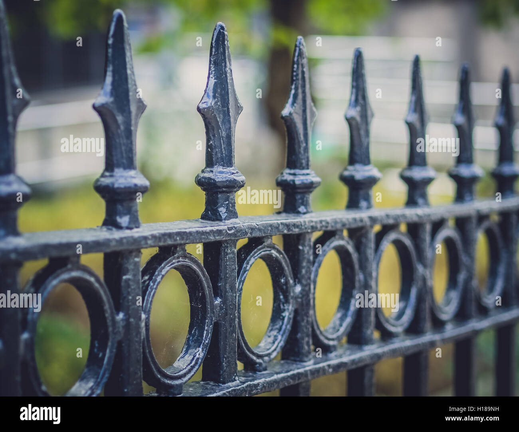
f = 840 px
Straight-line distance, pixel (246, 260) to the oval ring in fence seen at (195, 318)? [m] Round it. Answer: 0.06 meters
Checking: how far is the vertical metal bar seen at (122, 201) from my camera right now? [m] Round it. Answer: 0.63 meters
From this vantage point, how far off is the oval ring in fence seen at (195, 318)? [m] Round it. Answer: 0.66 meters
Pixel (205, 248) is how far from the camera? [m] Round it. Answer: 0.67 meters
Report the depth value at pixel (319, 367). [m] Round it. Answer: 0.71 meters
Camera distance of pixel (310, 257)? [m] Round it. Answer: 0.71 meters
